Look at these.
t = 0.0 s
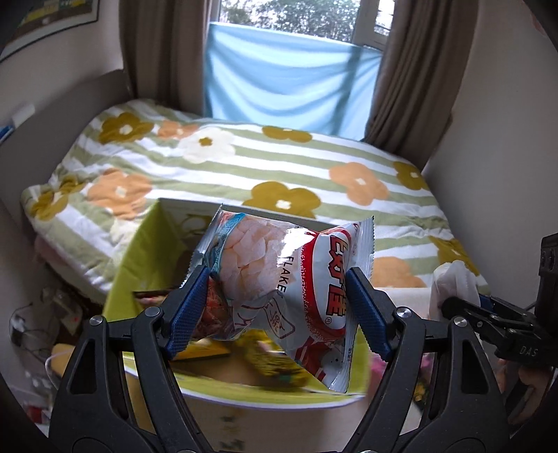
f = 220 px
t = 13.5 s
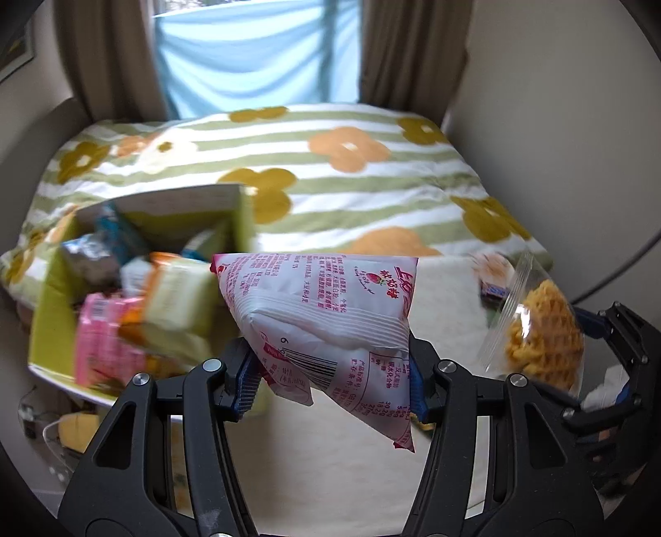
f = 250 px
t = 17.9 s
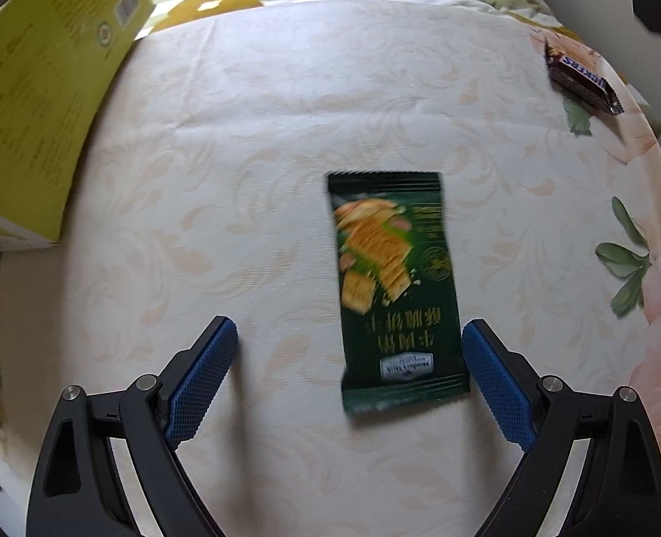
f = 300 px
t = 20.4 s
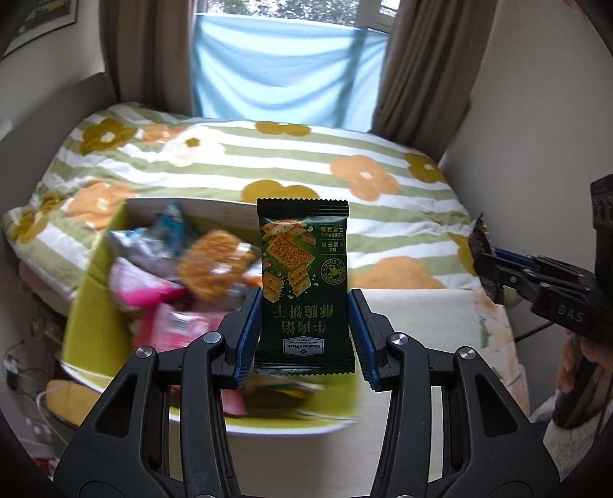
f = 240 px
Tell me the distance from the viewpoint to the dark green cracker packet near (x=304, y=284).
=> approx. 120 mm
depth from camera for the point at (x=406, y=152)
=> approx. 1169 mm
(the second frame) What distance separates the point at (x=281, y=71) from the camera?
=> approx. 1043 mm
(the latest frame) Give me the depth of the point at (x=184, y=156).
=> approx. 788 mm
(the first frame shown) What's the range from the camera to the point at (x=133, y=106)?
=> approx. 896 mm
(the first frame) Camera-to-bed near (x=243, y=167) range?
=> approx. 846 mm
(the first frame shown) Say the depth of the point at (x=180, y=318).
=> approx. 70 mm
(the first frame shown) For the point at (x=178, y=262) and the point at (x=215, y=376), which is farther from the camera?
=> the point at (x=178, y=262)
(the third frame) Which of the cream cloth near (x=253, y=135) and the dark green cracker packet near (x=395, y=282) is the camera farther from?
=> the cream cloth
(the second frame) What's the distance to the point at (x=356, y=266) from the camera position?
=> approx. 101 mm
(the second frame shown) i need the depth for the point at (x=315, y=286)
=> approx. 95 mm
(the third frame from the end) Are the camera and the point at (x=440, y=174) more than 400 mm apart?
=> yes
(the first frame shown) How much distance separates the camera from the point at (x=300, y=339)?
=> approx. 96 mm
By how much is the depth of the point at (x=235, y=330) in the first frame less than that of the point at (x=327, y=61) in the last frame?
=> 925 mm
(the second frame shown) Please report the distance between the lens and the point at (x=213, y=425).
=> approx. 51 mm
